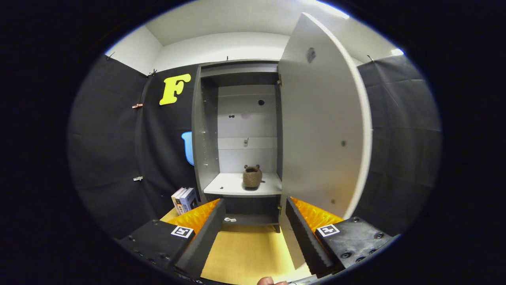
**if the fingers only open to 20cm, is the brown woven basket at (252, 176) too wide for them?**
no

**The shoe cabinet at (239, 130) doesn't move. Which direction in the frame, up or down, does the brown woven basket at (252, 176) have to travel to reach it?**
up

